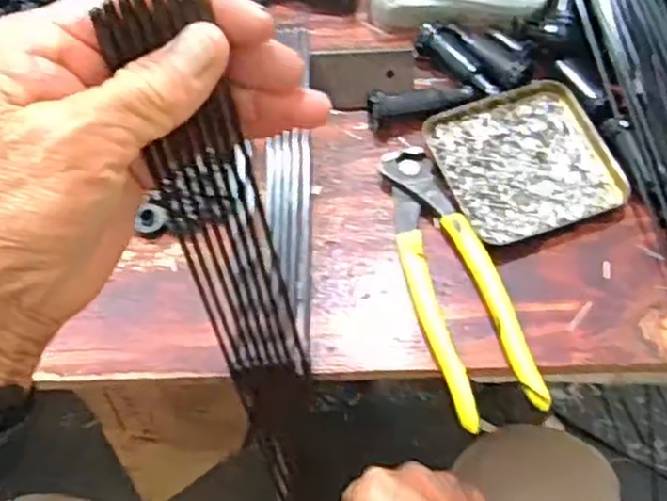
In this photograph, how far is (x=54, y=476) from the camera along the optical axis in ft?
2.872

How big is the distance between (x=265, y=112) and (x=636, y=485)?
38.44 inches

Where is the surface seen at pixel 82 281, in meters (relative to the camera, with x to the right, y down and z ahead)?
(-0.083, 0.010, 0.251)

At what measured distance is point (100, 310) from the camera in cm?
43.0

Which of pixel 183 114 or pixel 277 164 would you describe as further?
pixel 277 164

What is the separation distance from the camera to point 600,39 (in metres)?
0.452

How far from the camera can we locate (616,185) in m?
0.438

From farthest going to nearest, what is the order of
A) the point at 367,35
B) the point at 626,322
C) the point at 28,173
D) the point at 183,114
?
the point at 367,35 → the point at 626,322 → the point at 183,114 → the point at 28,173

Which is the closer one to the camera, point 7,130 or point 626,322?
point 7,130

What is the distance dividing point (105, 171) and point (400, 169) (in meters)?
0.244

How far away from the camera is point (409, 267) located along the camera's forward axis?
1.358ft

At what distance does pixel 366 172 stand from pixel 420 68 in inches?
3.50

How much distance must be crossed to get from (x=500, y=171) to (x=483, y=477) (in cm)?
24.8

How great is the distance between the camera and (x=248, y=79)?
0.857 ft

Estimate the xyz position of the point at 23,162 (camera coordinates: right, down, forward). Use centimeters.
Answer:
(-8.9, -2.5, 21.8)

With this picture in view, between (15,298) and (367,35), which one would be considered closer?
(15,298)

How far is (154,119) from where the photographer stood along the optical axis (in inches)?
9.27

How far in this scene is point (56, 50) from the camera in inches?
9.08

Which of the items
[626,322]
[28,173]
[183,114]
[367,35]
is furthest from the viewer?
[367,35]

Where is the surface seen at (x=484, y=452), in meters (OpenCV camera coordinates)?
(0.118, 0.156, 0.579)

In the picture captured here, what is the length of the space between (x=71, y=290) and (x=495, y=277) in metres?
0.236

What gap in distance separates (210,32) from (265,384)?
916 mm

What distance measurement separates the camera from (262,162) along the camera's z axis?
0.447 meters
